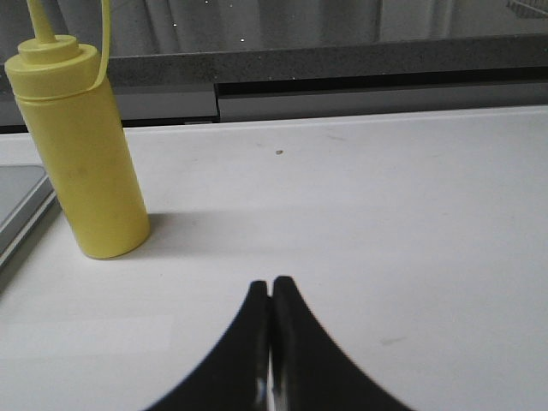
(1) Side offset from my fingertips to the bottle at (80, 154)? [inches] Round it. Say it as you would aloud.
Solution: Left: five inches
